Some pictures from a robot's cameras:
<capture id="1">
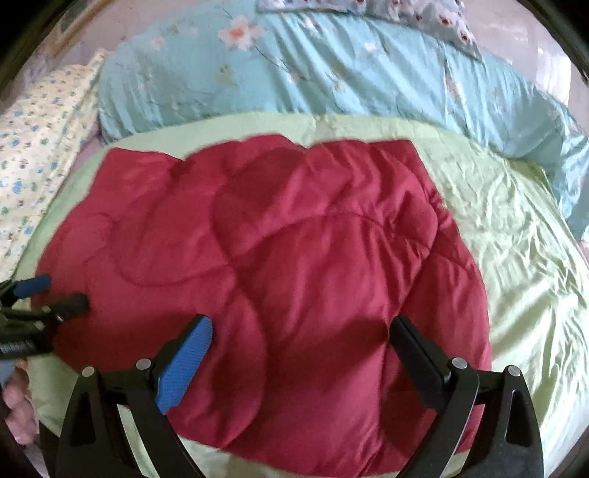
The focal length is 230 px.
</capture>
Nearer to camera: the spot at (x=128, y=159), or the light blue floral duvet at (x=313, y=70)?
The spot at (x=128, y=159).
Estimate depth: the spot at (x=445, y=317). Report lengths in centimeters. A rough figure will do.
11 cm.
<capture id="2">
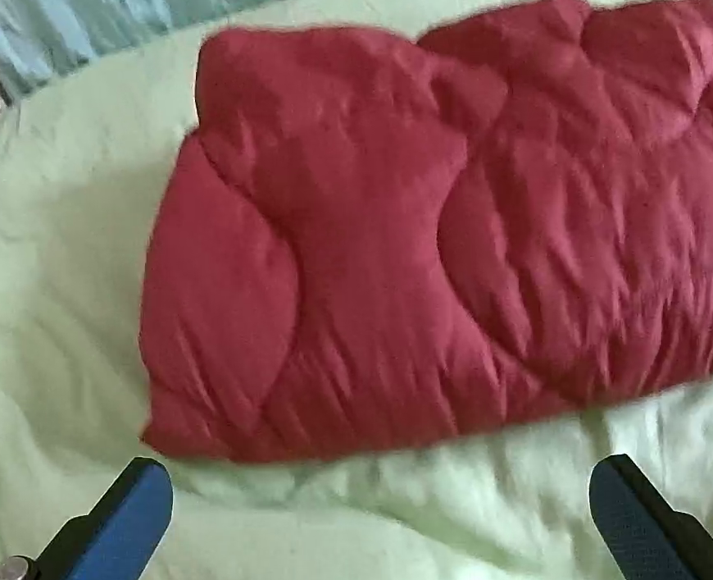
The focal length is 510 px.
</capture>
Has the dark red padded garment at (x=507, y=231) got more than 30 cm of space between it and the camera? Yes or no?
No.
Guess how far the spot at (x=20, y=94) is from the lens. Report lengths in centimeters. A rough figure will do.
69 cm.
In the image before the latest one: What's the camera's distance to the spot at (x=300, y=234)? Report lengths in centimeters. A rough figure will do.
14 cm.
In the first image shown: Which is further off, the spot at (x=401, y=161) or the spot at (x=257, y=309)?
The spot at (x=401, y=161).
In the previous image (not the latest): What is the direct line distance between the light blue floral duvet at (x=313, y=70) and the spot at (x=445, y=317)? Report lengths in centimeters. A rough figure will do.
50 cm.
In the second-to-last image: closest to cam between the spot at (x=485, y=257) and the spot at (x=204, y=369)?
The spot at (x=204, y=369).
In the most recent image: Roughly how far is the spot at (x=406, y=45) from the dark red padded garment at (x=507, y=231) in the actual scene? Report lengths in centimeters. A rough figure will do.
19 cm.
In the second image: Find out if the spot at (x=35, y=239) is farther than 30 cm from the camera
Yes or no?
Yes.
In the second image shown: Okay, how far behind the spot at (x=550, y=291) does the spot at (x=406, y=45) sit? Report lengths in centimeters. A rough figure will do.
13 cm.
